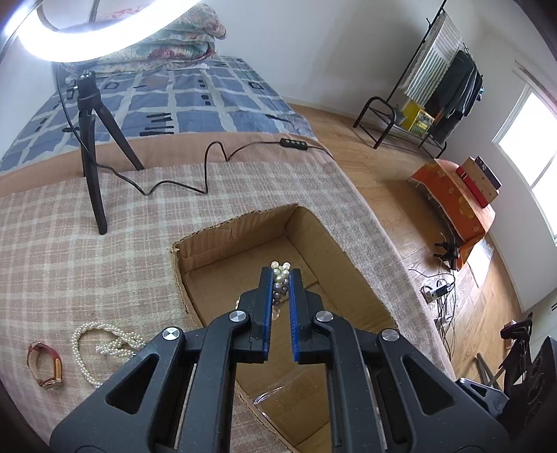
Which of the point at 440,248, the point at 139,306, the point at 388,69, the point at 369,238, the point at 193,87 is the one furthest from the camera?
the point at 388,69

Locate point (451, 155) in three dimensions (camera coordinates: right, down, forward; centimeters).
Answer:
(228.6, -84.5, 207.0)

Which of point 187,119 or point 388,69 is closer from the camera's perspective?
point 187,119

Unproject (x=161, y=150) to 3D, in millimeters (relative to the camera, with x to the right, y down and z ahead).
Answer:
(-216, -126, 335)

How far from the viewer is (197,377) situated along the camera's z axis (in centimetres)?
4.5

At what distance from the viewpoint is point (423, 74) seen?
1167 mm

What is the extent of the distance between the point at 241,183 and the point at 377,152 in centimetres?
156.8

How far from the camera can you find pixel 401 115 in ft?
4.980

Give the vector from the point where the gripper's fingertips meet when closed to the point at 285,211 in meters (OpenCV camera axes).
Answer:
(0.008, -0.045, 0.131)

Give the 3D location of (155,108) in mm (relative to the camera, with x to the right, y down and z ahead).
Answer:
(-335, -302, 455)

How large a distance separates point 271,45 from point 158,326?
1605mm

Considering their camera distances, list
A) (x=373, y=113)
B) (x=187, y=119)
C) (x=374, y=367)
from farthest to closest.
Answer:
(x=373, y=113) > (x=187, y=119) > (x=374, y=367)

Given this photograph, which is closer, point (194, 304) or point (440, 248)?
point (194, 304)

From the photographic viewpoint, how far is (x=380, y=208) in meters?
1.065

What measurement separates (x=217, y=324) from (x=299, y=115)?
68.9cm

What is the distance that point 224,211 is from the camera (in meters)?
0.304

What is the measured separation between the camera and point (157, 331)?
0.579 feet

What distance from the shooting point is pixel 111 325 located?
0.156 metres

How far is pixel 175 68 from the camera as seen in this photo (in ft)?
2.221

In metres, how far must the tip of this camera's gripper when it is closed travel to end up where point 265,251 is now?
0.147

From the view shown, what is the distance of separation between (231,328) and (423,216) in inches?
59.80

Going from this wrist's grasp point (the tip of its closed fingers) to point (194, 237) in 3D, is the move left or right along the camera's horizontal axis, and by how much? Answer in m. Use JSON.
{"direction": "left", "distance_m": 0.081}

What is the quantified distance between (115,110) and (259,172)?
0.460 meters

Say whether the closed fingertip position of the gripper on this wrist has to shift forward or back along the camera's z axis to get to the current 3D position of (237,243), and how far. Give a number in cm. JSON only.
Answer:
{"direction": "forward", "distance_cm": 11.8}

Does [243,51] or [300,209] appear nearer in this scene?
[300,209]

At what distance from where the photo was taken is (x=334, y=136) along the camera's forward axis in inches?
56.75

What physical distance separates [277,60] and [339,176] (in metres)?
1.314
